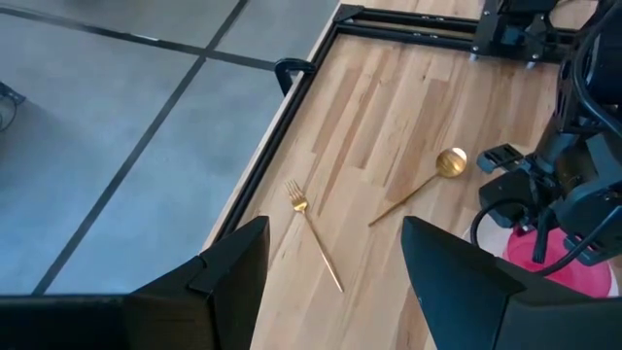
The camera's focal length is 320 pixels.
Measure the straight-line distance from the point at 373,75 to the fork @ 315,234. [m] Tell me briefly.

About 0.38 m.

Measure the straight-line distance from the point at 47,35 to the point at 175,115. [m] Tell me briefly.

About 1.90 m.

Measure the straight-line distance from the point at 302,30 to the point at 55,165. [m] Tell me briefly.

About 1.88 m.

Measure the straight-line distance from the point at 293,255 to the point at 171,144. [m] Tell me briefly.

About 1.66 m.

